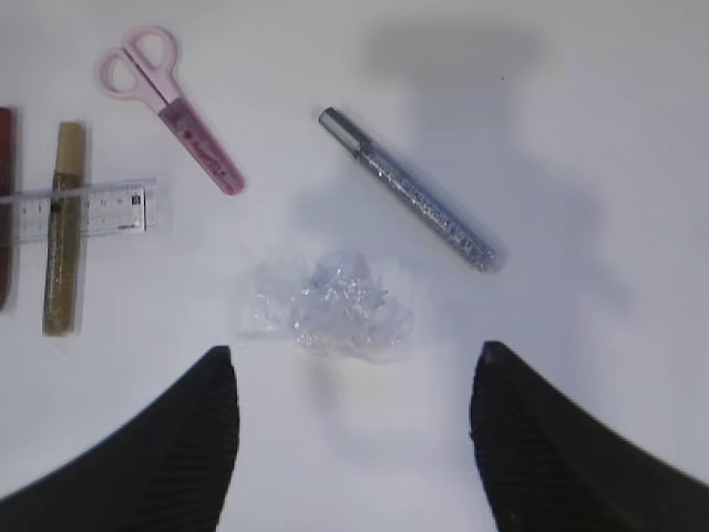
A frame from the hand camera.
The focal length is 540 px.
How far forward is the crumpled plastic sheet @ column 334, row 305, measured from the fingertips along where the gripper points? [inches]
6.6 in.
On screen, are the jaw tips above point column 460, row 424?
Yes.
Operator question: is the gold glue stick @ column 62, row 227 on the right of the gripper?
No.
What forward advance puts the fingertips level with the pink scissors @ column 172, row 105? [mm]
238 mm.
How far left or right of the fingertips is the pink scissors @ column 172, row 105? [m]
0.103 m to the left.
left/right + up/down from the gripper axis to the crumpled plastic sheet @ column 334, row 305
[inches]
0.3 in to the left / 3.4 in down.
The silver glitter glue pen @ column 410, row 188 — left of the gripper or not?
No.
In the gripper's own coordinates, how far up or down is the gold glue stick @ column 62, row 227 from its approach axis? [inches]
2.0 in down.
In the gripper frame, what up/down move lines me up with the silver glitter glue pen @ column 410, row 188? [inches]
0.9 in down.
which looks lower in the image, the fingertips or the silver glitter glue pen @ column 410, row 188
The fingertips.
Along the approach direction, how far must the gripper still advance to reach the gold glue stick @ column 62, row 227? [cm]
20.4 cm.
